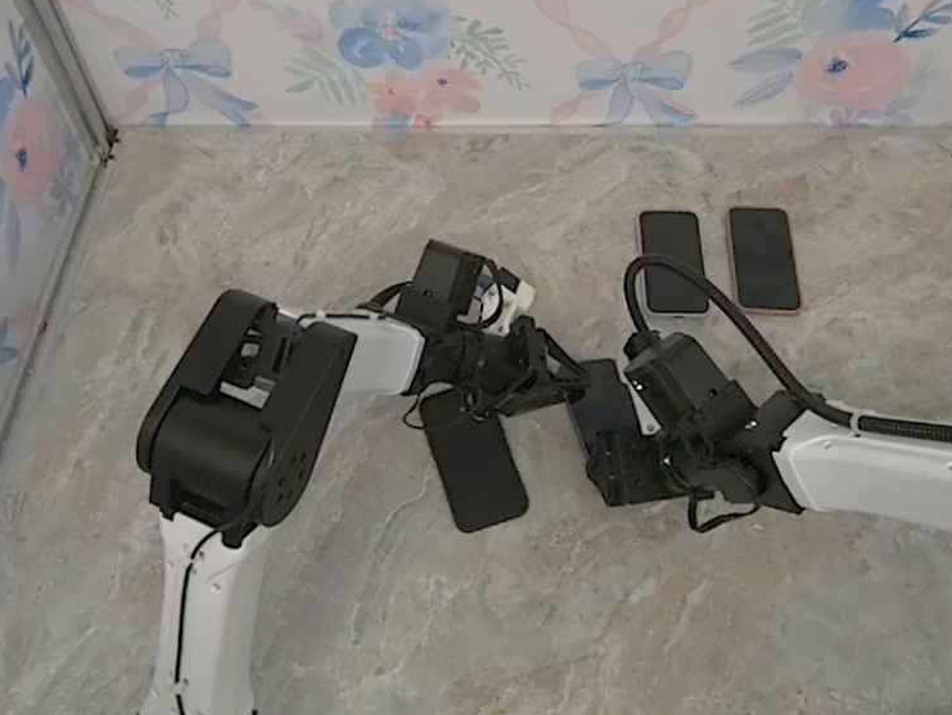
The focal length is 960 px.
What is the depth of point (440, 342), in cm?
78.0
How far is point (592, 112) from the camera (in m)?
1.252
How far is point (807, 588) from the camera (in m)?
0.875
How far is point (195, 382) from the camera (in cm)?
58.5
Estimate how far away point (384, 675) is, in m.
0.828
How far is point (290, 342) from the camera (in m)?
0.625
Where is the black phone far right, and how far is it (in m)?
(765, 278), 1.086 m
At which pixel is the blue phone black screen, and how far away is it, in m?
(672, 241), 1.122 m
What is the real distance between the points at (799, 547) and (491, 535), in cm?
29.0
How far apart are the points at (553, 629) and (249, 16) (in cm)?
75.3
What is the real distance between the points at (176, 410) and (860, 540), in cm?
65.2
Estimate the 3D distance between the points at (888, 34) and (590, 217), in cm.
42.3
